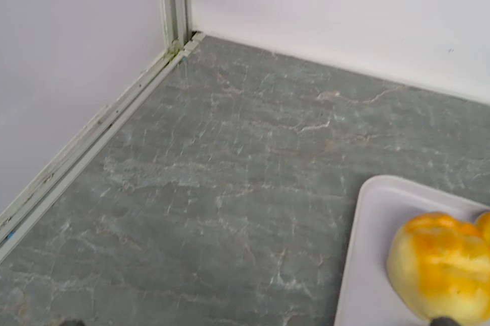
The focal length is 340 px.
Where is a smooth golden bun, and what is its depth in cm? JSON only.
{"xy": [447, 273], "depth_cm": 23.2}
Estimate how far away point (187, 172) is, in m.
0.34
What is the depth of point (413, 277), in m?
0.24
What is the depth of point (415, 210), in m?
0.32
